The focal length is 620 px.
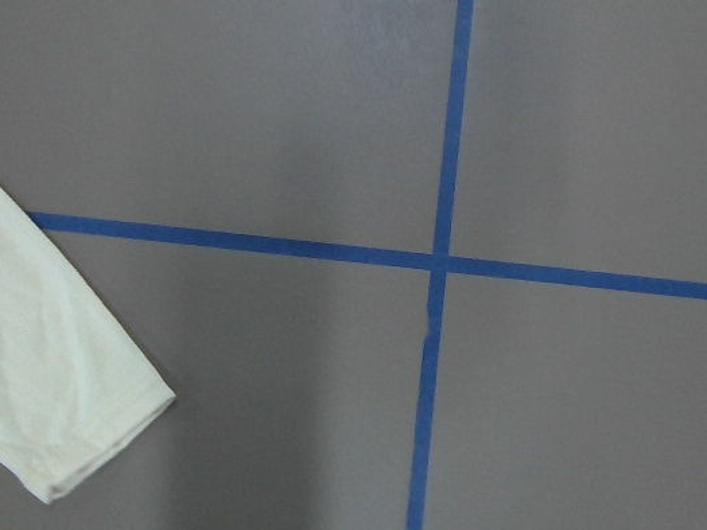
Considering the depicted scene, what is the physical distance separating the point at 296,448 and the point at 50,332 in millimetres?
162

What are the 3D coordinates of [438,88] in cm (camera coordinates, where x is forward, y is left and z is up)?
(38.1, -5.3, 11.0)

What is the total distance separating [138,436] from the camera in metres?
0.377

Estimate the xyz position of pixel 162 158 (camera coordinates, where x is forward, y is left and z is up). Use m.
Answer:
(0.385, 0.117, 0.066)

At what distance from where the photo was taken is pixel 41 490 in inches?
14.87

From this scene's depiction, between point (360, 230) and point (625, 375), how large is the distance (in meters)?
0.182

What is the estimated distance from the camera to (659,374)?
1.206 ft

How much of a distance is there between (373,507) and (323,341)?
0.334 ft

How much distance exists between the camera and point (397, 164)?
379 millimetres

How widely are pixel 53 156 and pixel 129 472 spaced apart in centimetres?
19.6

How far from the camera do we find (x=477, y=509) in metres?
0.368

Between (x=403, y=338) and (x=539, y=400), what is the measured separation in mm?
89

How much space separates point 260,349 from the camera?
1.238 ft

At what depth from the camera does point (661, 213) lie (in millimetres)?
372

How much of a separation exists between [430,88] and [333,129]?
66 mm

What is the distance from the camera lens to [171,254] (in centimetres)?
38.2

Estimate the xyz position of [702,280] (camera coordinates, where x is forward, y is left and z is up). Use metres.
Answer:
(0.369, -0.212, -0.010)

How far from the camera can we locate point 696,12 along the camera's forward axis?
37.6cm
